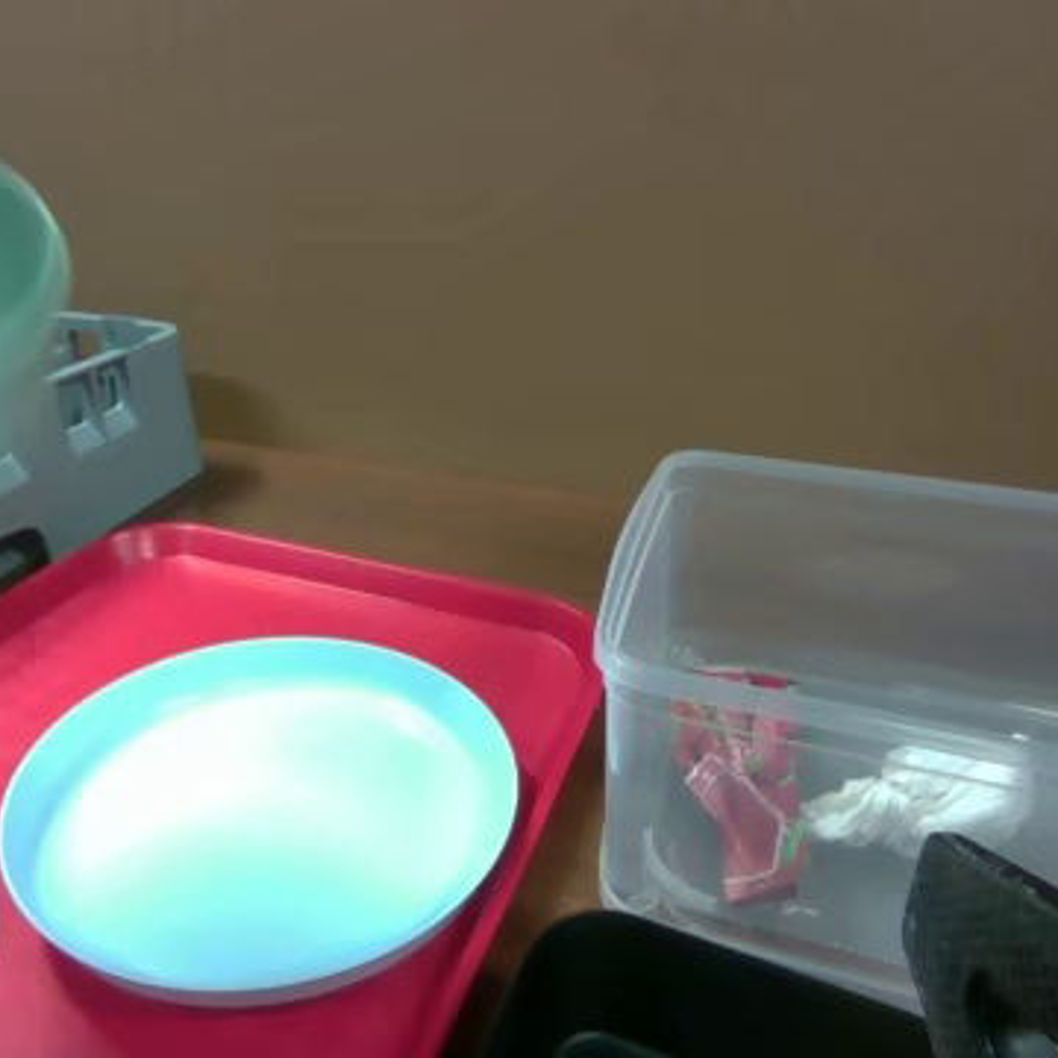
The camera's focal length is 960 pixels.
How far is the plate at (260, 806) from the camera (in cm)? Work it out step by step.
Real size: about 17.8 cm
Opposite edges: (1, 821), (512, 821)
Size in pixels = 512 - 1 = 511 px
Distance = focal length * real size / size in pixels = 960 * 17.8 / 511 = 33.4 cm
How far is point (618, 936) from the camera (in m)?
0.266
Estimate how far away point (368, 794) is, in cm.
36.8
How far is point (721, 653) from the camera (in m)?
0.447
